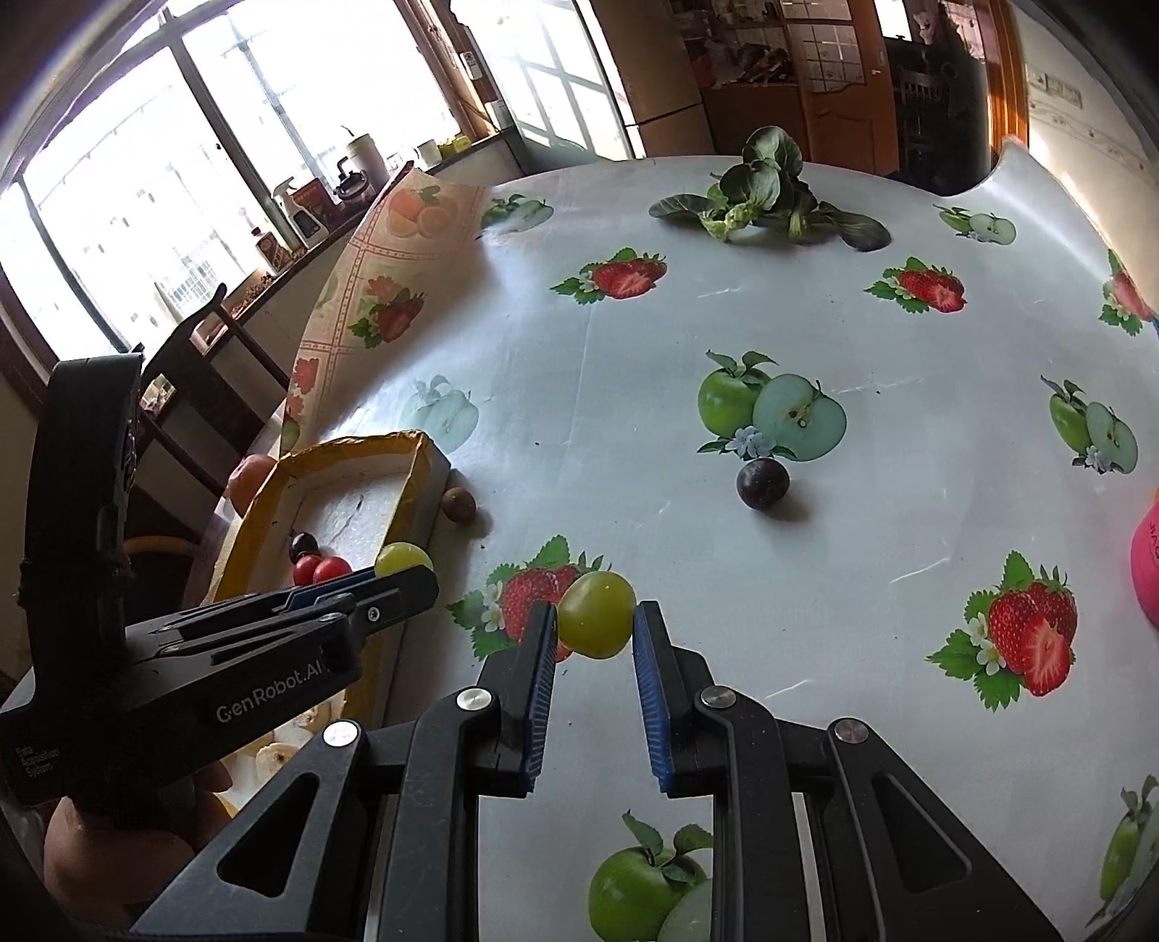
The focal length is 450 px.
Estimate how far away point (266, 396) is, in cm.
101.3
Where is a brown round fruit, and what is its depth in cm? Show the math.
Position in the image: (762, 482)
Edges: (746, 463), (777, 500)
Span in the image = √((777 - 746)² + (500 - 463)²) = 48 px
Real span ≈ 2.4 cm
Distance = focal length × real span / span in the image = 450 × 2.4 / 48 = 22.5 cm
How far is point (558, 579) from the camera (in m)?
0.237
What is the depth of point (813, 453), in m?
0.224
